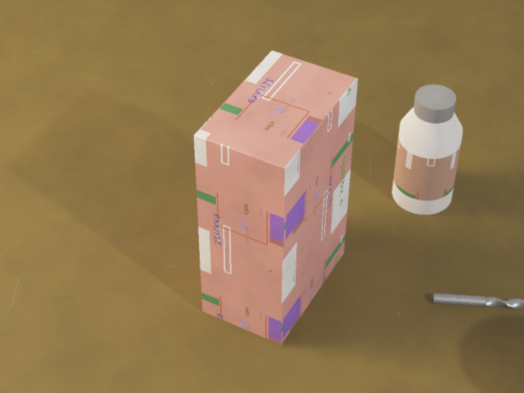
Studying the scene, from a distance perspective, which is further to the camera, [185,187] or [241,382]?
[185,187]

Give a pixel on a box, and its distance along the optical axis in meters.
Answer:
(273,193), 0.677 meters

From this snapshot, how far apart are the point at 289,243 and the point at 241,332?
10.0 cm

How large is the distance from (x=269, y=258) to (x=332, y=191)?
0.07 metres

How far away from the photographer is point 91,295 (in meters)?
0.80

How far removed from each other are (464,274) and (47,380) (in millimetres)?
311

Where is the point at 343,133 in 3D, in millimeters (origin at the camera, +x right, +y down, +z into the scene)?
(54, -42, 734)

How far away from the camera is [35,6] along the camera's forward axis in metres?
1.07

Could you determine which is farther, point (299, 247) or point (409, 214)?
point (409, 214)

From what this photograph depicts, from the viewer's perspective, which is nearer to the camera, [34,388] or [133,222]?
[34,388]

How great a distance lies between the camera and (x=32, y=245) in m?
0.84

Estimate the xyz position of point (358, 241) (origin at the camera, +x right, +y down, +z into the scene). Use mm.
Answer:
(73, 35, 845)

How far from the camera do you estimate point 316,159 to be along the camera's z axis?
70.3 centimetres

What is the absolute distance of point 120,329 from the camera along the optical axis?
0.78m

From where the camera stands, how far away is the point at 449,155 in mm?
830

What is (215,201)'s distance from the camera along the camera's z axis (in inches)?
27.89

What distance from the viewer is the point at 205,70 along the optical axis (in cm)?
100.1

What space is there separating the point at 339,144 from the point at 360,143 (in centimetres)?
19.7
